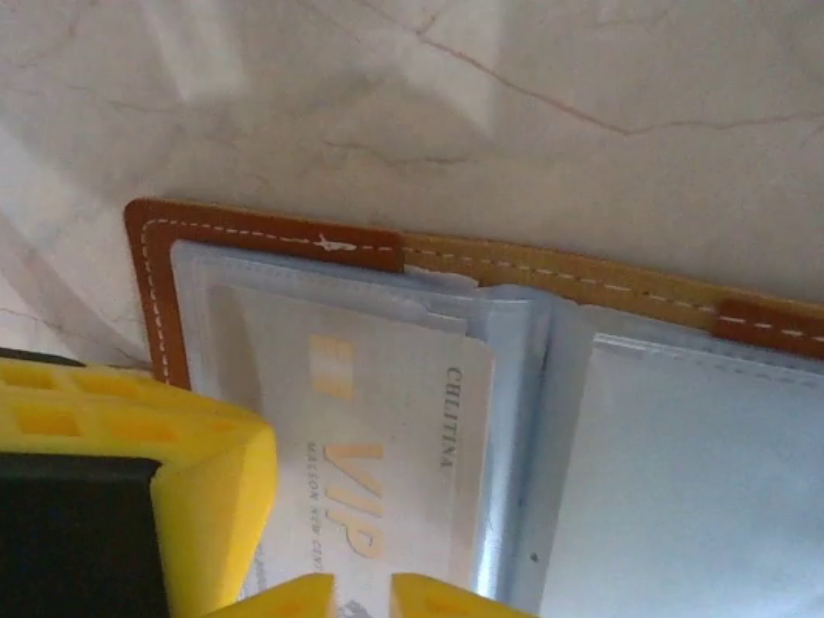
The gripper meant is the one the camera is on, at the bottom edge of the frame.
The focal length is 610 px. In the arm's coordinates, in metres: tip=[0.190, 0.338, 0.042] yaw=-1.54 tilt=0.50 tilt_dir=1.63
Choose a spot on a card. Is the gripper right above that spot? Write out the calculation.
Card: at (376, 437)
Where the gripper would land: (408, 536)
Offset right in the picture ~ -0.006 m
Offset up in the picture ~ 0.018 m
Picture right, in the arm's axes = (cos(yaw), sin(yaw)) = (cos(-1.54), sin(-1.54)) = (0.031, -1.000)
Picture up, in the arm's axes = (-sin(yaw), cos(yaw)) = (1.000, 0.031)
Move = offset right * picture right + offset up * picture up = -0.006 * (0.031, -1.000) + 0.018 * (1.000, 0.031) = (0.018, 0.007) m
New position = tip + move = (0.190, 0.338) + (0.018, 0.007) = (0.208, 0.345) m
Length of the move = sqrt(0.018**2 + 0.007**2) = 0.019 m
Lined up (within 0.02 m)? 0.019 < 0.02, so yes
